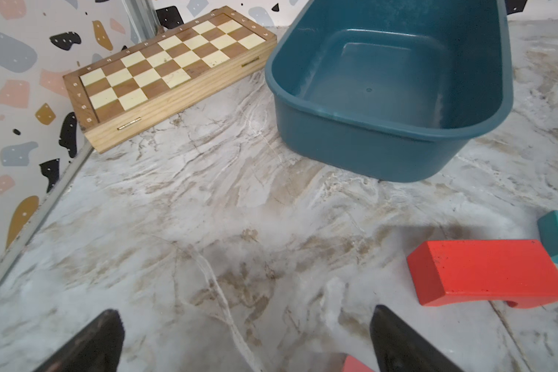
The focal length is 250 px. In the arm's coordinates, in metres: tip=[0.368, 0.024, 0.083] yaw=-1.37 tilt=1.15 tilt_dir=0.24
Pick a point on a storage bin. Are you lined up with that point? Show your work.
Storage bin: pixel (376, 141)
Spot straight below the gripper: (258, 343)
Gap right in the image ≈ 0.089 m
Gap up in the image ≈ 0.104 m
Image right, in the arm's axes = (cos(yaw), sin(yaw)) = (cos(-1.37), sin(-1.37)) = (0.199, -0.980)
Image up, in the arm's axes = (-sin(yaw), cos(yaw)) = (0.980, 0.199)
Move = gap right × image right + gap up × image up = 0.089 × (0.199, -0.980) + 0.104 × (0.980, 0.199) = (0.120, -0.067) m
New position = tip + move = (0.368, 0.024) + (0.120, -0.067) = (0.488, -0.043) m
Distance to move = √(0.120² + (-0.067)²) = 0.137 m
Lined up (within 0.02 m)? 0.137 ≥ 0.02, so no
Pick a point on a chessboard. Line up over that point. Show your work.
Chessboard: pixel (165, 65)
Spot straight below the gripper: (258, 343)
Gap right in the image ≈ -0.097 m
Gap up in the image ≈ 0.254 m
Image right, in the arm's axes = (cos(yaw), sin(yaw)) = (cos(-1.37), sin(-1.37)) = (0.199, -0.980)
Image up, in the arm's axes = (-sin(yaw), cos(yaw)) = (0.980, 0.199)
Move = gap right × image right + gap up × image up = -0.097 × (0.199, -0.980) + 0.254 × (0.980, 0.199) = (0.230, 0.146) m
New position = tip + move = (0.368, 0.024) + (0.230, 0.146) = (0.598, 0.170) m
Distance to move = √(0.230² + 0.146²) = 0.272 m
Lined up before moving (within 0.02 m)? 0.272 ≥ 0.02, so no
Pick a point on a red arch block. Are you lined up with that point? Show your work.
Red arch block: pixel (486, 271)
Spot straight below the gripper: (258, 343)
Gap right in the image ≈ 0.125 m
Gap up in the image ≈ 0.024 m
Image right, in the arm's axes = (cos(yaw), sin(yaw)) = (cos(-1.37), sin(-1.37)) = (0.199, -0.980)
Image up, in the arm's axes = (-sin(yaw), cos(yaw)) = (0.980, 0.199)
Move = gap right × image right + gap up × image up = 0.125 × (0.199, -0.980) + 0.024 × (0.980, 0.199) = (0.048, -0.118) m
New position = tip + move = (0.368, 0.024) + (0.048, -0.118) = (0.416, -0.094) m
Distance to move = √(0.048² + (-0.118)²) = 0.127 m
Lined up (within 0.02 m)? 0.127 ≥ 0.02, so no
